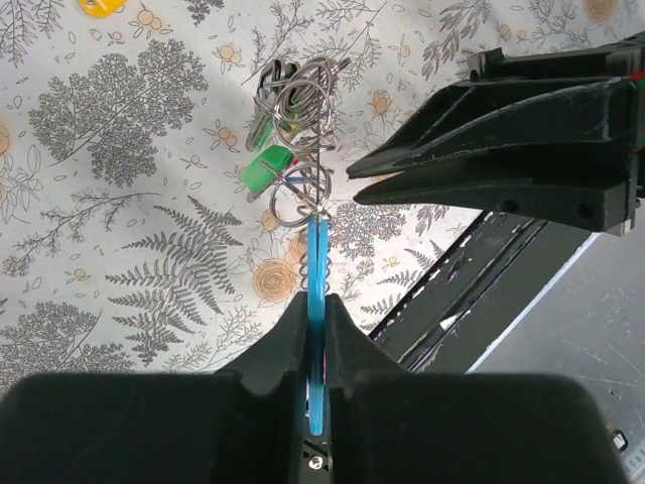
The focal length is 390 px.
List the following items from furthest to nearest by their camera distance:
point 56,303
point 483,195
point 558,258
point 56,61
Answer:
point 558,258 → point 56,303 → point 56,61 → point 483,195

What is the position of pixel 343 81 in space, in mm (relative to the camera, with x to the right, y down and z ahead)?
(15, -139, 328)

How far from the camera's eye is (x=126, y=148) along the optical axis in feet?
0.983

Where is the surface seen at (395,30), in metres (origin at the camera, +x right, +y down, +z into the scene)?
(0.059, -0.182, 0.327)

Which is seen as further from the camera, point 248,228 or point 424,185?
point 248,228

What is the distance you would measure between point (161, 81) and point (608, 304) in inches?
21.06

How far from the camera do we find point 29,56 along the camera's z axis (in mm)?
270

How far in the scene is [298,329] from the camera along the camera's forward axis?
4.04 inches

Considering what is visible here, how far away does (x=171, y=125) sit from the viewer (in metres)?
0.303

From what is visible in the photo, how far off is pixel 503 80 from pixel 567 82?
0.168 feet

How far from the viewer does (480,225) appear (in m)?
0.398

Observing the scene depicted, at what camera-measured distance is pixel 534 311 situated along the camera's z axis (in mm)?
443

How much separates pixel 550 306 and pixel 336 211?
284mm

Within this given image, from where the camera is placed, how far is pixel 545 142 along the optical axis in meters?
0.163

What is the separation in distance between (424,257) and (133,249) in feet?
0.875

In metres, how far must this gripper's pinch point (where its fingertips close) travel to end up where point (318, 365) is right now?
0.032

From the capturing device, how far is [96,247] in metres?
0.313

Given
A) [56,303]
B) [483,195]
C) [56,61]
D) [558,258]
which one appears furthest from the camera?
[558,258]

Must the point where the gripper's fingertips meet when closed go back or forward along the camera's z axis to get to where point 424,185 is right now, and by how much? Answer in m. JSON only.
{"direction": "forward", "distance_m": 0.057}

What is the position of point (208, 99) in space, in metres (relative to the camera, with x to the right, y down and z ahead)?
(-0.091, -0.116, 0.305)

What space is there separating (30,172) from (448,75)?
0.349m

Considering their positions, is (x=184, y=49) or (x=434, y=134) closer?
(x=434, y=134)

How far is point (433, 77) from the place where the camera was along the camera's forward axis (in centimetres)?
34.6

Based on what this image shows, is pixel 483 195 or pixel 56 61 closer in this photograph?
pixel 483 195

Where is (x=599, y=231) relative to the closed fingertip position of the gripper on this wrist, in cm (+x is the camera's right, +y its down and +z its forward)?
(12.2, -2.5, 1.8)

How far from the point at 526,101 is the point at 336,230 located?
0.712 ft

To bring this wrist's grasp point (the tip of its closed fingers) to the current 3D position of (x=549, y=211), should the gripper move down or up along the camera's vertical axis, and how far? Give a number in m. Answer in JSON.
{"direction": "up", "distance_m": 0.035}
